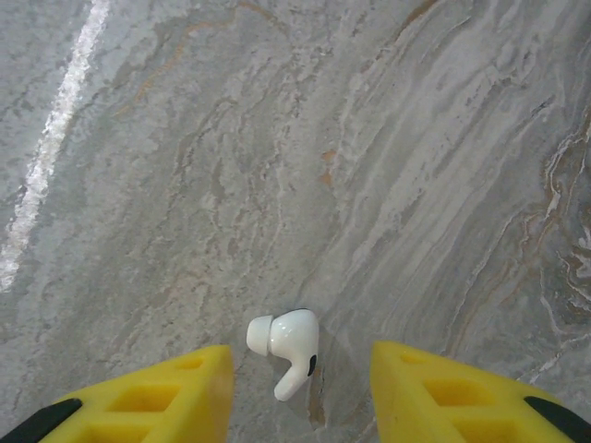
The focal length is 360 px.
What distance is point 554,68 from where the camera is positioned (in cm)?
13.1

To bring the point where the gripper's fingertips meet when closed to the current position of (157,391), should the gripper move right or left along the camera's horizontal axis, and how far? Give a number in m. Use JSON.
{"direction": "left", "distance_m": 0.029}

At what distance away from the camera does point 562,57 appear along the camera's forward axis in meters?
0.13

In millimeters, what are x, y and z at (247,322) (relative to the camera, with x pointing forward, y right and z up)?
(120, -16, -34)

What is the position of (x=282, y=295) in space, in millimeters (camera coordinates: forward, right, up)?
(121, -5, -25)

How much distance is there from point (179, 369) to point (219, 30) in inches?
3.69

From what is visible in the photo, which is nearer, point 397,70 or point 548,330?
point 397,70

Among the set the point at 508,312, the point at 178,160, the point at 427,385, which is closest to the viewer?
the point at 427,385

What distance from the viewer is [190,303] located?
11.6 centimetres

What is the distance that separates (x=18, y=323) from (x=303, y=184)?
96mm

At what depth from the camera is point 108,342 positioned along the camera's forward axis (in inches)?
4.41

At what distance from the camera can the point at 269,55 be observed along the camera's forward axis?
11.1cm

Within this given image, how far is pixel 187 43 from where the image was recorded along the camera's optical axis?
10.6 centimetres

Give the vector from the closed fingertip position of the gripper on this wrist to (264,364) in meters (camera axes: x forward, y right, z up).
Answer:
(0.029, -0.012, -0.013)

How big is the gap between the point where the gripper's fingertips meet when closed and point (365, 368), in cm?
4.8

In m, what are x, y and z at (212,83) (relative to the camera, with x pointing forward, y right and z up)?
(0.109, -0.026, 0.042)

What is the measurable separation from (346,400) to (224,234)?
0.07 meters

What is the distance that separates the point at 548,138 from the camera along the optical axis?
0.13m

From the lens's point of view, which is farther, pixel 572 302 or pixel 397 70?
pixel 572 302

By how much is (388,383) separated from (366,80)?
0.09 metres

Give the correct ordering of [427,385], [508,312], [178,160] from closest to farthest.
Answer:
[427,385] → [178,160] → [508,312]

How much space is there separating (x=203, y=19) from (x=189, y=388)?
0.326ft

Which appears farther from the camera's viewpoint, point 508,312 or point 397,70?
point 508,312

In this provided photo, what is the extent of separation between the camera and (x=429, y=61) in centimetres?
12.1

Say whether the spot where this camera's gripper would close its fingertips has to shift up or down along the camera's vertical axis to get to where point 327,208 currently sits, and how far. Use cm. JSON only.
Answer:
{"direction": "up", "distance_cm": 4.0}

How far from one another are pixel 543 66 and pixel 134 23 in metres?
0.14

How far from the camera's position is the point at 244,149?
0.11 m
